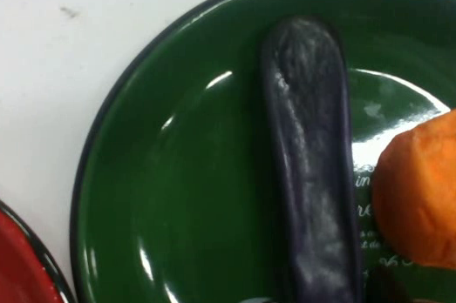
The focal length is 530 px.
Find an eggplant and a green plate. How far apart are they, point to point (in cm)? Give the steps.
Eggplant: at (302, 60), depth ≈ 22.2 cm
Green plate: at (178, 237), depth ≈ 23.5 cm
Gap across the image ≈ 9.3 cm
Depth gap = 23.5 − 22.2 = 1.3 cm
Distance = √(gap across the image² + depth gap²) = √(9.3² + 1.3²) = 9.4 cm
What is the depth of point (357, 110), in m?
0.244
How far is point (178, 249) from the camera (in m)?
0.233
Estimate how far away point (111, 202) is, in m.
0.229
